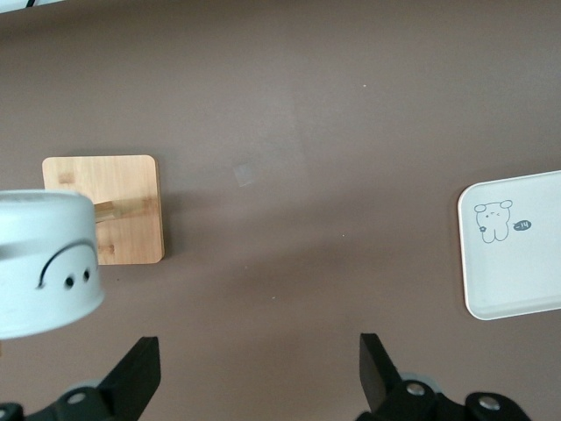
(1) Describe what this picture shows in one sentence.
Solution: A white cup with an upside-down smiley face is in front of a square wooden base on the left, and a white tray with a small animal drawing lies on a brown surface on the right, with black gripper fingers at the bottom edge.
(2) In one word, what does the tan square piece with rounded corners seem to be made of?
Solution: Wood
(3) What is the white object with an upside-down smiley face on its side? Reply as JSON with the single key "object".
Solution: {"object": "cup"}
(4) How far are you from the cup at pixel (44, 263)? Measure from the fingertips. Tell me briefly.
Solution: Around 6.6 in, I'd say.
